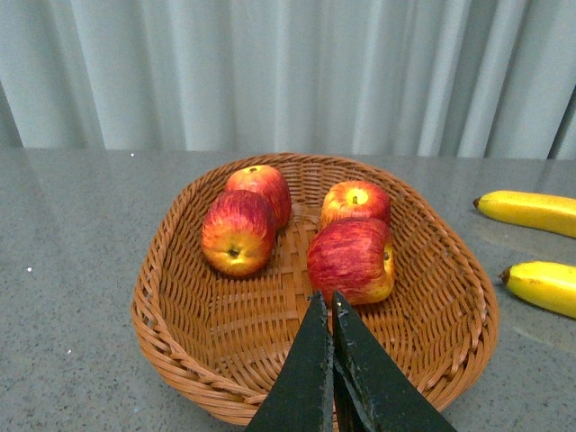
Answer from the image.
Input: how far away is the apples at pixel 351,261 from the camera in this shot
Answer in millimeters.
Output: 253 mm
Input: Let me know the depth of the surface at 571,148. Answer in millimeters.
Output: 625 mm
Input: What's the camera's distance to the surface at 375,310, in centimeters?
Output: 28.8 cm
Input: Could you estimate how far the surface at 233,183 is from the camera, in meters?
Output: 0.355 m
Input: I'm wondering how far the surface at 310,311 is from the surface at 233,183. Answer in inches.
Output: 11.1 in
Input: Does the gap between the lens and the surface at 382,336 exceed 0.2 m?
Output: yes
